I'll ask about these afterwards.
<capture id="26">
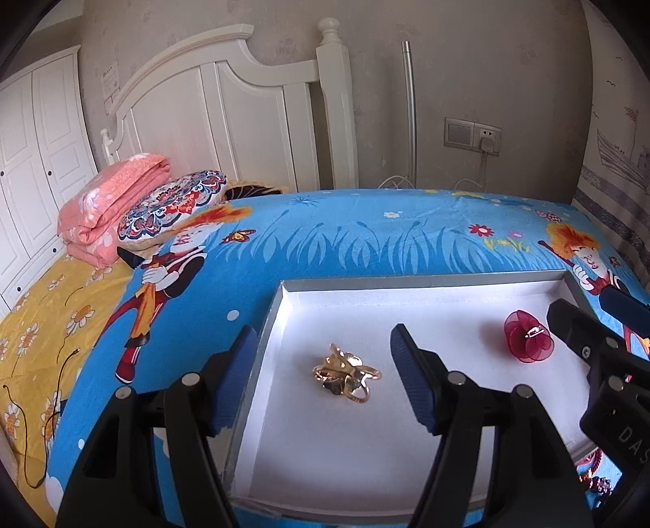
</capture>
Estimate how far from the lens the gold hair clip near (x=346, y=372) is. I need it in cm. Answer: In this image, the depth of the gold hair clip near (x=346, y=372) is roughly 15.0cm.
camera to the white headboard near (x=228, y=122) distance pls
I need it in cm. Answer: From the lens, the white headboard near (x=228, y=122) is about 71.4cm away.
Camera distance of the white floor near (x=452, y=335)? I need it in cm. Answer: The camera sees the white floor near (x=452, y=335) at a depth of 17.2cm.
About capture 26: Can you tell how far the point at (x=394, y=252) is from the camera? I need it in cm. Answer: From the lens, the point at (x=394, y=252) is about 26.8cm away.
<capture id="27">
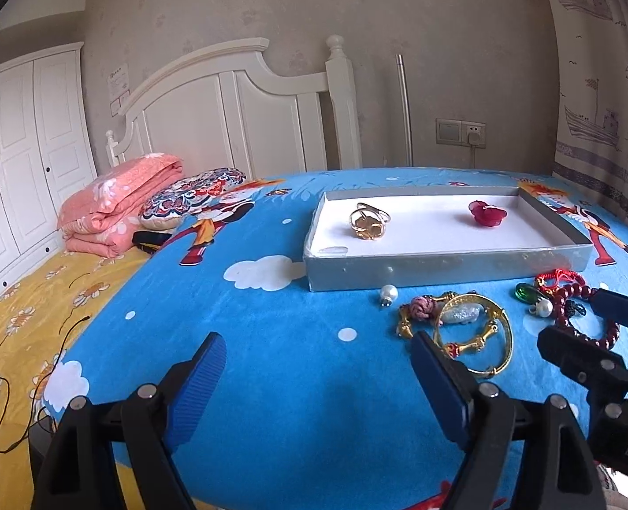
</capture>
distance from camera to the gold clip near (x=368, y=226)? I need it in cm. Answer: From where the picture was taken, the gold clip near (x=368, y=226) is about 27.9cm away.
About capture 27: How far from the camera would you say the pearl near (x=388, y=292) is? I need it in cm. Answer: The pearl near (x=388, y=292) sits 19.2cm from the camera.
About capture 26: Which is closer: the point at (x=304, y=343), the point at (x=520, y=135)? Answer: Measured from the camera, the closer of the point at (x=304, y=343) and the point at (x=520, y=135) is the point at (x=304, y=343).
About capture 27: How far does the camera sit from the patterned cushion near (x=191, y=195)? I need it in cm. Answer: Judging by eye, the patterned cushion near (x=191, y=195) is 68.5cm from the camera.
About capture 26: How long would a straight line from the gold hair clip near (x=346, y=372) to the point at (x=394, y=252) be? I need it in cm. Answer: The gold hair clip near (x=346, y=372) and the point at (x=394, y=252) are 15.7cm apart.
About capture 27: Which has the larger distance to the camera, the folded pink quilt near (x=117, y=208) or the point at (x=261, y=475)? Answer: Between the folded pink quilt near (x=117, y=208) and the point at (x=261, y=475), the more distant from the lens is the folded pink quilt near (x=117, y=208).
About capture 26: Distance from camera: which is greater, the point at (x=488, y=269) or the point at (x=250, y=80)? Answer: Seen from the camera, of the point at (x=488, y=269) and the point at (x=250, y=80) the further one is the point at (x=250, y=80).
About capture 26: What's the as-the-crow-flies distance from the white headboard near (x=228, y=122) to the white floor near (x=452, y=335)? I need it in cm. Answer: As the crow flies, the white headboard near (x=228, y=122) to the white floor near (x=452, y=335) is 88.5cm.
